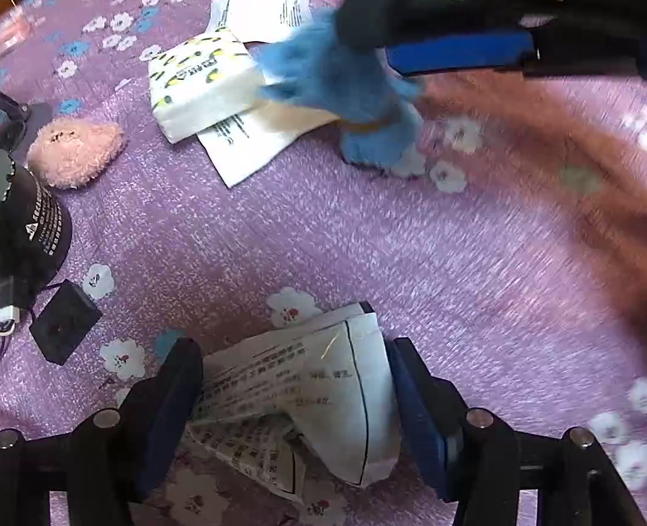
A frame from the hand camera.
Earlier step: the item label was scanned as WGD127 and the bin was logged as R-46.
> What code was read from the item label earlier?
The item label was scanned as WGD127.
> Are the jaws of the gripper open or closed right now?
Partly open, around crumpled paper
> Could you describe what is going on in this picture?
A black gripper at the bottom has its jaws on either side of a crumpled piece of printed paper, on a purple flowered cloth. Near the top, another dark tool is next to a fuzzy blue object, beside a small white pack with a yellow and green pattern and some printed paper. A fluffy pink item and some black objects sit along the left side.
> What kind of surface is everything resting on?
Everything is on a purple cloth with a white and blue flower pattern.
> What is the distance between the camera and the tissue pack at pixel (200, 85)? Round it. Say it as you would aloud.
Six inches.
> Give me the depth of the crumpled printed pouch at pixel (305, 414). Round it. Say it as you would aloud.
Four inches.
